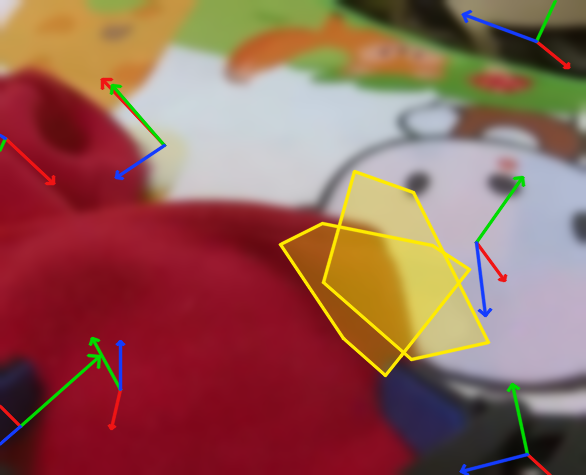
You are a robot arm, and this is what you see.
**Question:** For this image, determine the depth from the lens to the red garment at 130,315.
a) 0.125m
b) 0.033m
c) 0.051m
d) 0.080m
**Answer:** a) 0.125m

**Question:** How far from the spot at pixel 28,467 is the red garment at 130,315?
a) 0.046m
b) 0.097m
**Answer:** a) 0.046m

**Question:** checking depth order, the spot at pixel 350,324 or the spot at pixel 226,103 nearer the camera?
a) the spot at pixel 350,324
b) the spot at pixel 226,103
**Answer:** a) the spot at pixel 350,324

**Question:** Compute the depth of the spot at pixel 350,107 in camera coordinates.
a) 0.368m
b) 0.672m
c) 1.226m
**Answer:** a) 0.368m

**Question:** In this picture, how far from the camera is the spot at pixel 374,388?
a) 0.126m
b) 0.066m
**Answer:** a) 0.126m

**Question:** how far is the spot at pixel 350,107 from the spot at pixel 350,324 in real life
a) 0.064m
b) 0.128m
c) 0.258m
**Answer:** c) 0.258m

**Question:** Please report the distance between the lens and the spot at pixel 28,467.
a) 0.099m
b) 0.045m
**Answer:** a) 0.099m

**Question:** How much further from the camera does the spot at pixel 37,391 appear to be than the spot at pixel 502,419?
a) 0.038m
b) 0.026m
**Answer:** b) 0.026m

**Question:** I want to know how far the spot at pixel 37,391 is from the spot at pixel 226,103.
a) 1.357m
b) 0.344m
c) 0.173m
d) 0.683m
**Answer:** b) 0.344m

